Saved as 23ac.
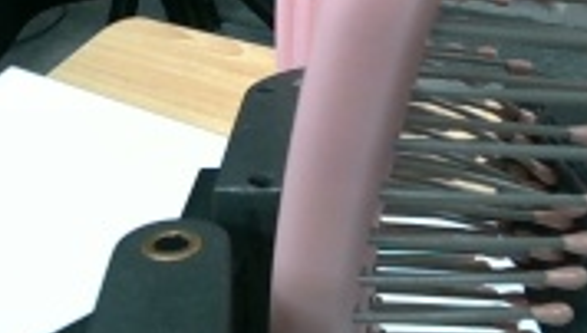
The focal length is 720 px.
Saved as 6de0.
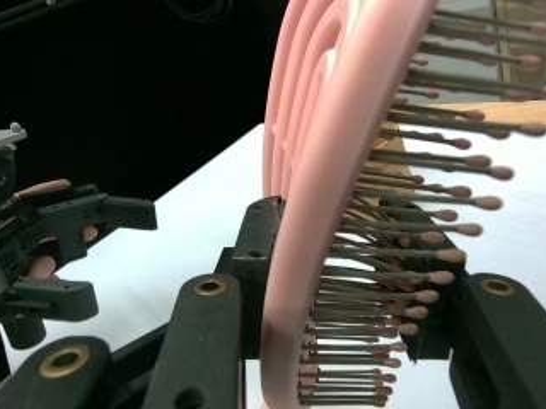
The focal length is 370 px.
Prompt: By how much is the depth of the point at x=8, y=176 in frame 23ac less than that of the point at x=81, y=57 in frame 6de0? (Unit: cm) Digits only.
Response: 74.8

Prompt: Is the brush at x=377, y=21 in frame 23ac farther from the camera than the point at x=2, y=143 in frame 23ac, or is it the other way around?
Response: point at x=2, y=143 in frame 23ac

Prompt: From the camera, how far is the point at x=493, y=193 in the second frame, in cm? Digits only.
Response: 30.8

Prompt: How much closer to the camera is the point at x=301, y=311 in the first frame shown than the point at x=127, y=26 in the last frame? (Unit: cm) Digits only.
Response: 118.7

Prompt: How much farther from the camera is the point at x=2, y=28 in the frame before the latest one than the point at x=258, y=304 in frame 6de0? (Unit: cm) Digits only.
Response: 142.5

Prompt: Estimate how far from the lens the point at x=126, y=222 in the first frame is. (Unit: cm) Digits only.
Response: 37.0

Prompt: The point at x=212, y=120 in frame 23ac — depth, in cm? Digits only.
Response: 43.8

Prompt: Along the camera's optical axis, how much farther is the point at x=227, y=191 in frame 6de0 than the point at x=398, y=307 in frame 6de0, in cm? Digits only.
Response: 45.0

